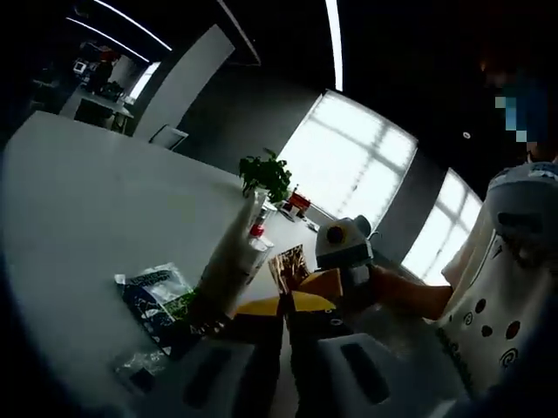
I want to know how far the surface at [218, 124] is from the surface at [417, 195]. Roughly is fine.
Straight line: 3.5 m.
Which would the camera see as farther away: the surface at [180, 310] or the surface at [357, 164]?
The surface at [357, 164] is deeper.
am i right that the surface at [218, 124] is further from camera than the surface at [417, 195]
Write 1 for yes and 0 for no.
1
What is the distance between the camera and the surface at [180, 98]? Roughly is fine.
Depth: 2.2 m.
I want to know how far the surface at [337, 124] is from the camera. Roughly is fine.
It's 2.6 m away.
